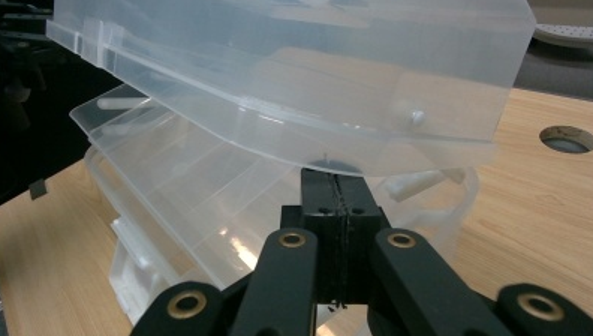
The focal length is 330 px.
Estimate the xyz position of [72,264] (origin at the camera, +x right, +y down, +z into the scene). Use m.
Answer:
(-0.245, 0.106, 0.357)

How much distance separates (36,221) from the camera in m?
0.430

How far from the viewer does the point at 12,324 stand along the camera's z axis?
0.313 m

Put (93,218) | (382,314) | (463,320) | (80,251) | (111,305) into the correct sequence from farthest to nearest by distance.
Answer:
1. (93,218)
2. (80,251)
3. (111,305)
4. (382,314)
5. (463,320)

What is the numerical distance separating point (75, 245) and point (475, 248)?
42.4 cm

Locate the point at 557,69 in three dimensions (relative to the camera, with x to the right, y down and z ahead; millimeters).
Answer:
(1178, -443, 1439)

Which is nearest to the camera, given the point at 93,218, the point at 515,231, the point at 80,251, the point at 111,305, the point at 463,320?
the point at 463,320

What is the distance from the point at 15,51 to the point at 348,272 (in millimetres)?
312

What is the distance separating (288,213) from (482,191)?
0.293 m

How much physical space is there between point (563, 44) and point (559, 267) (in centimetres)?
171.7

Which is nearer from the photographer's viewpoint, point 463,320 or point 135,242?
point 463,320

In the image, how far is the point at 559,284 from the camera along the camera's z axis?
241mm

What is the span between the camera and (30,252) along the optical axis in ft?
1.264

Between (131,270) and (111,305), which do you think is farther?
(111,305)

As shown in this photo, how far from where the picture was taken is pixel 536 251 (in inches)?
10.35

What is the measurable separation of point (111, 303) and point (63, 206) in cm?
20.9

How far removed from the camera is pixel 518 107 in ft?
1.326

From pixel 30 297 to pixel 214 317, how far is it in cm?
39.3

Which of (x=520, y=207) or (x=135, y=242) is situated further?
(x=520, y=207)

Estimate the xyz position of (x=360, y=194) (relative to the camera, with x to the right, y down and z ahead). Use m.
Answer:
(0.018, 0.008, 0.093)

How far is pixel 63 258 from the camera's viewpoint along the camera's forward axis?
36.7cm

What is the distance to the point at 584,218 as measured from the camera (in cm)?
27.6

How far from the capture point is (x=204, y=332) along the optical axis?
52 millimetres
